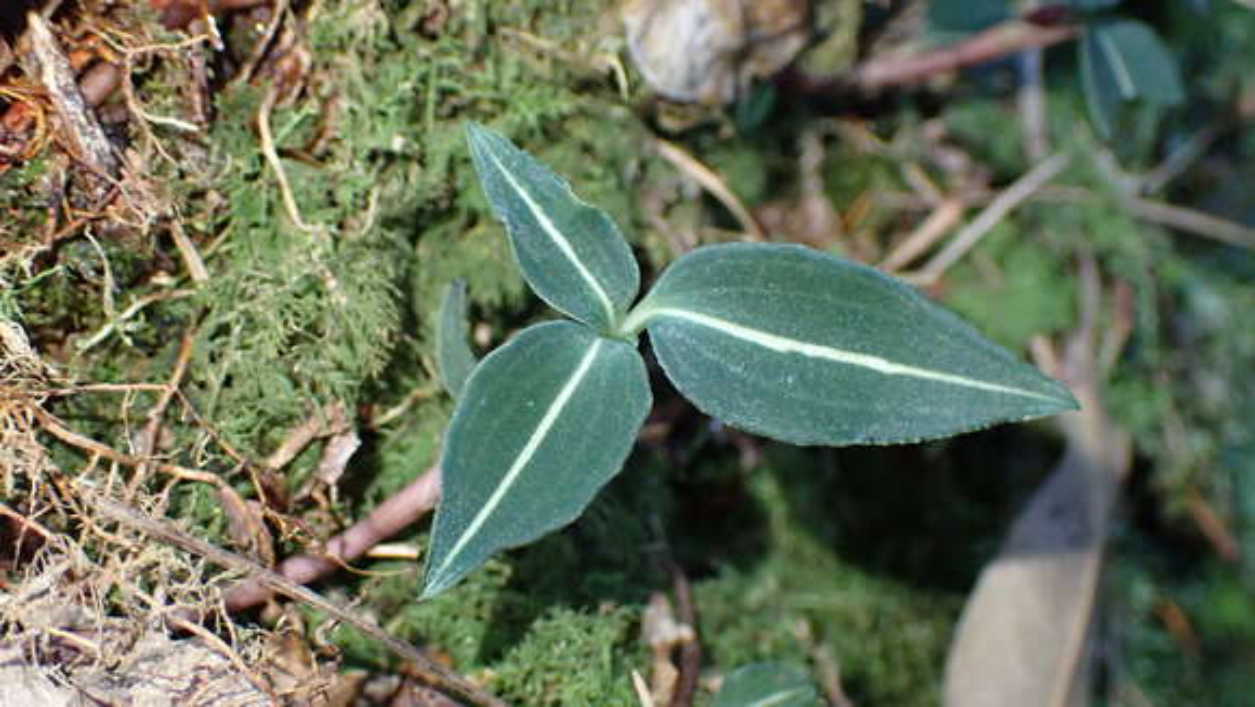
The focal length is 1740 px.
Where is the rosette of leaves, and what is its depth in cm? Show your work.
Position in the image: (702, 340)
Edge pixels: (448, 379), (1059, 385)
Size in the image = √((1059 − 448)² + (385 − 379)²) = 611 px
Actual size ≈ 4.8 cm
Distance from the camera = focal length × actual size / size in the image = 1740 × 4.8 / 611 = 13.7 cm
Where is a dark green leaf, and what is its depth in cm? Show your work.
Position in the image: (829, 349)
Edge pixels: (639, 310), (1072, 405)
Size in the image = √((1072 − 639)² + (405 − 310)²) = 443 px
Actual size ≈ 3.5 cm
Distance from the camera = focal length × actual size / size in the image = 1740 × 3.5 / 443 = 13.7 cm
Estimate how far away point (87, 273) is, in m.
0.149
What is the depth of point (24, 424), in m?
0.141
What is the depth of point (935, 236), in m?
0.203
